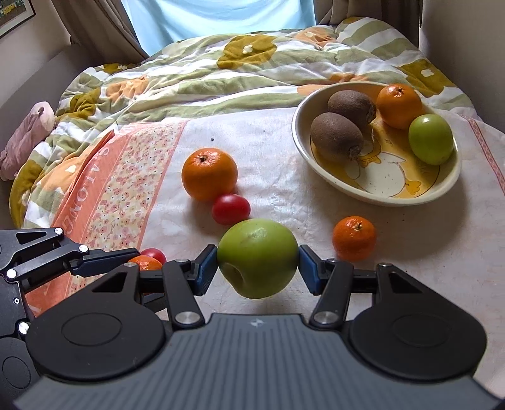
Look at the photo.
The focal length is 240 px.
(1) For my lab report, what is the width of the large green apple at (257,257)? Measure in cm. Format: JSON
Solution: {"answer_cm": 4.6}
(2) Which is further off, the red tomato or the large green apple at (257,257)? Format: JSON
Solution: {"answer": "red tomato"}
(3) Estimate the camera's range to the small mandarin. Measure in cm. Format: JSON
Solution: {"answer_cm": 16.4}
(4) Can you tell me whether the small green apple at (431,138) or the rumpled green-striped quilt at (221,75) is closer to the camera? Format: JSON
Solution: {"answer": "small green apple"}
